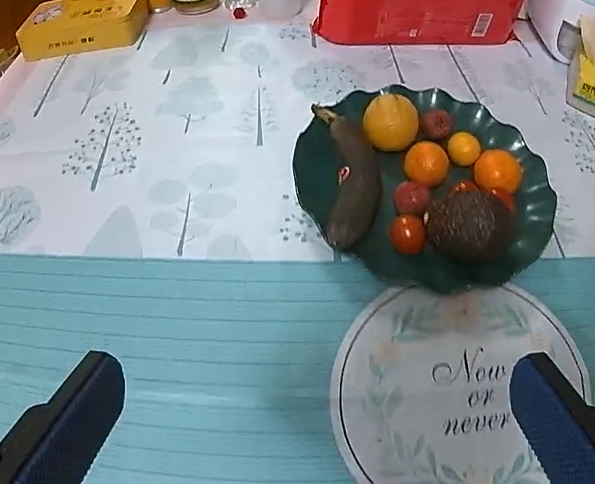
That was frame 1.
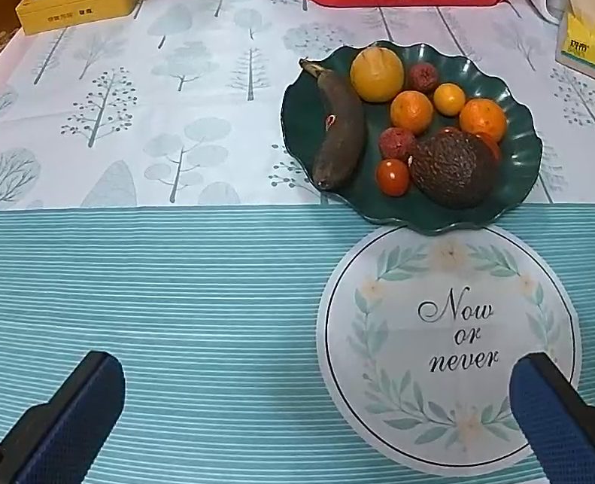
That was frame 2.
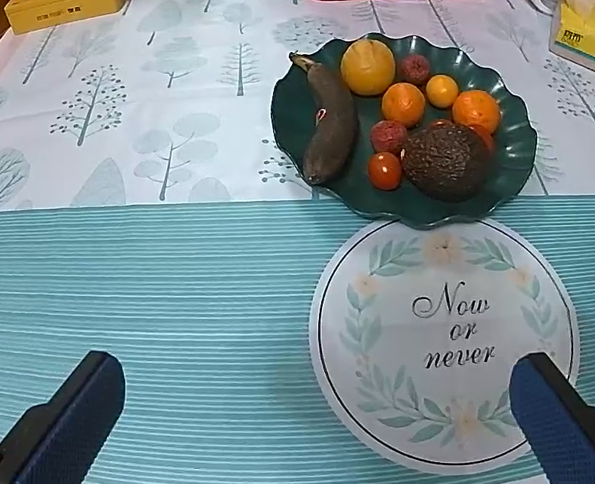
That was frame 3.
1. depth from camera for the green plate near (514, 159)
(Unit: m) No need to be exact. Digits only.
0.37
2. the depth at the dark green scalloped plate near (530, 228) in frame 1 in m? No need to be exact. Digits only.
0.37
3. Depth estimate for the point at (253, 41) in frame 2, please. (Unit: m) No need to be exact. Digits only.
0.51
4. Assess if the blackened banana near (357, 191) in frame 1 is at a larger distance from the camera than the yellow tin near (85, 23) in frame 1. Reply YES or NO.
NO
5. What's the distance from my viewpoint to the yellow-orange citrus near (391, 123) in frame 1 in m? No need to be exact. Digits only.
0.40
